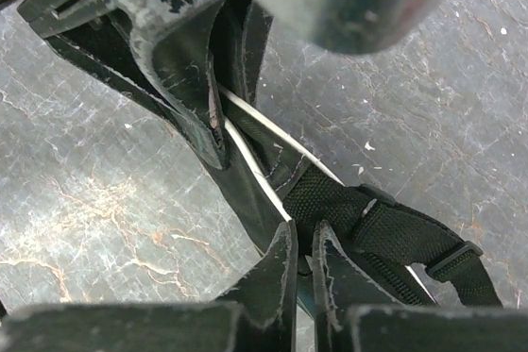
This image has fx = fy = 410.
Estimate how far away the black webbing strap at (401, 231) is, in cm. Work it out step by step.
Physical size ≈ 2.1 cm
Endpoints: (388, 260), (412, 209)
Size in the image = sqrt((412 - 388)^2 + (260 - 209)^2) = 56 px
Depth = focal length * physical size / size in the image = 410 * 2.1 / 56 = 15.4 cm
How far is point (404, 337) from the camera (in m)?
0.03
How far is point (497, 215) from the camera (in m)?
0.41
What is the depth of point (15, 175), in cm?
35.5
